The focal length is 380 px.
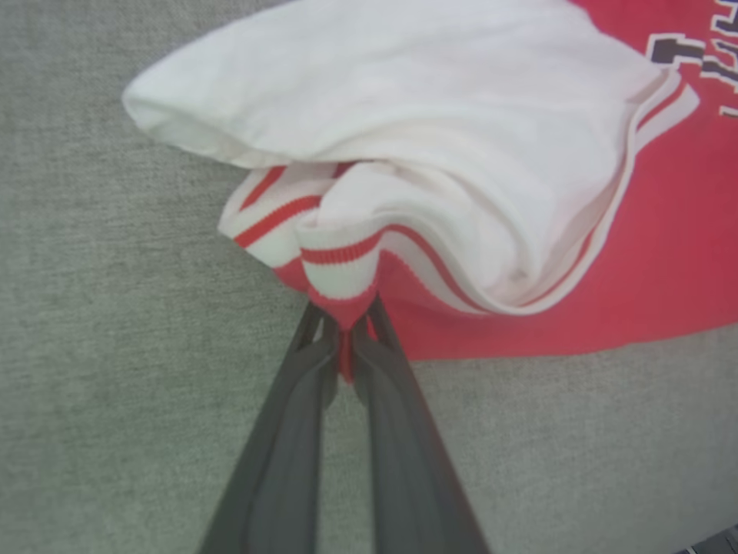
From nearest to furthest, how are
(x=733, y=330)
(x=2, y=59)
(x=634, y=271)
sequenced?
(x=2, y=59)
(x=634, y=271)
(x=733, y=330)

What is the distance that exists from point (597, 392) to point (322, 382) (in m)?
0.124

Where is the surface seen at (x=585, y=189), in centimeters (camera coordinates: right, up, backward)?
(6.5, 2.6, -11.3)

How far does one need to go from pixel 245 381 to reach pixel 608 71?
153 millimetres

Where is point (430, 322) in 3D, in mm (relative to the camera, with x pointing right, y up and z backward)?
(19, -14, -120)

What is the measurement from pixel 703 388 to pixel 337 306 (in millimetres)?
174

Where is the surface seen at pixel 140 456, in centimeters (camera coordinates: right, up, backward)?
(-6.7, -5.2, -10.8)

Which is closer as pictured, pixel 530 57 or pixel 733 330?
pixel 530 57

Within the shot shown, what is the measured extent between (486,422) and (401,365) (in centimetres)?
7.9

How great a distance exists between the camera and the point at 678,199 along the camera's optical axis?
0.141 meters

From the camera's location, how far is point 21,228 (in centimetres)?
9.9

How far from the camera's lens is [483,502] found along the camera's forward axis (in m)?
0.139

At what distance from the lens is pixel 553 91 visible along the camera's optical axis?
11.3 centimetres

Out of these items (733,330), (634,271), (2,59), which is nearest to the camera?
(2,59)

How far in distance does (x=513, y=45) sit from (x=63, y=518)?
0.634ft

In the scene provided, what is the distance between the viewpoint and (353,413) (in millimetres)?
123

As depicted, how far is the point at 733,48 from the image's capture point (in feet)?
0.481

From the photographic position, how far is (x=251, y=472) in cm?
5.7

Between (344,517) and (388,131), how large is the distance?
0.122m

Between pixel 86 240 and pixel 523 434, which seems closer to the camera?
pixel 86 240

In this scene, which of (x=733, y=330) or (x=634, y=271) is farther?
(x=733, y=330)

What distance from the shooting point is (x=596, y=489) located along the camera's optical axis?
0.497ft

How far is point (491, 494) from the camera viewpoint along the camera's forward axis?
0.459ft
